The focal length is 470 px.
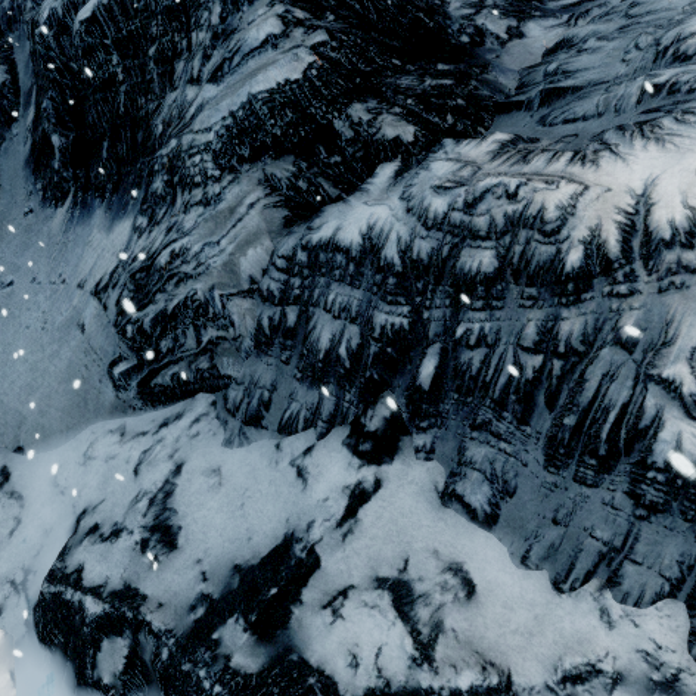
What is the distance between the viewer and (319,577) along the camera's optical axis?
11.4 ft

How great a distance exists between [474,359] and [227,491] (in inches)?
103

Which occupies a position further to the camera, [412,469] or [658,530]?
[412,469]

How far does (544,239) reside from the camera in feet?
10.0

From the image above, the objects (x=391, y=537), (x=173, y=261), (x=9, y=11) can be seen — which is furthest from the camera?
(x=9, y=11)

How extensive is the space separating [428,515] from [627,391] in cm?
168

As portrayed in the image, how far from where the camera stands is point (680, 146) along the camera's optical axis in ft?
9.62

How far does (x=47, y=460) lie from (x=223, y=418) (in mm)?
2527

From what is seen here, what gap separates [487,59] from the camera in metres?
5.14

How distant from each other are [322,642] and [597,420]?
2.33 m

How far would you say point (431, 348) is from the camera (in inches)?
140

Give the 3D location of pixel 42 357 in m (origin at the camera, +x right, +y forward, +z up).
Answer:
(-3.86, 6.30, -0.12)

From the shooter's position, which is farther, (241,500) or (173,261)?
(173,261)

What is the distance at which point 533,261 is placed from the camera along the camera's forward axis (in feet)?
10.2

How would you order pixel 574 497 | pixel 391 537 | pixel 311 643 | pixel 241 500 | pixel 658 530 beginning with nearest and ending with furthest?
pixel 658 530, pixel 574 497, pixel 311 643, pixel 391 537, pixel 241 500

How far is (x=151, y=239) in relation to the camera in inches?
218

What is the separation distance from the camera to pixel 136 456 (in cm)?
509

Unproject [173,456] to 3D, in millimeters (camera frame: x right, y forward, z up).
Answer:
(-1726, 4876, -1078)

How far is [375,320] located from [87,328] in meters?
4.08

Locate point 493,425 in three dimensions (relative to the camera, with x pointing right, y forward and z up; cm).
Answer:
(105, 334, -56)

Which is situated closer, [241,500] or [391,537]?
[391,537]

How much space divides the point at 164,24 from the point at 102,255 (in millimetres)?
2857

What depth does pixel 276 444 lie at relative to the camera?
4.48m
